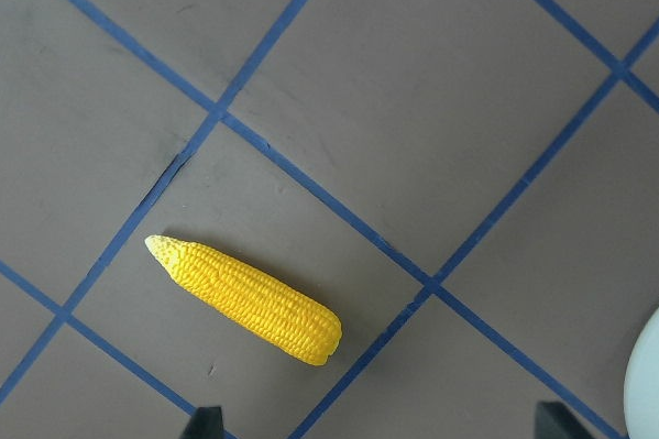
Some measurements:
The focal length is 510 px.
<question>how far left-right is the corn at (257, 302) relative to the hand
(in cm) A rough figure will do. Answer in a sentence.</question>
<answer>The side offset from the fingertips to the corn at (257, 302) works out to 8 cm to the left.</answer>
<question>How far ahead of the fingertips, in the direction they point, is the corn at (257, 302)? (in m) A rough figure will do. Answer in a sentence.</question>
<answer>Along where the gripper points, the separation between its tips and the corn at (257, 302) is 0.25 m.</answer>
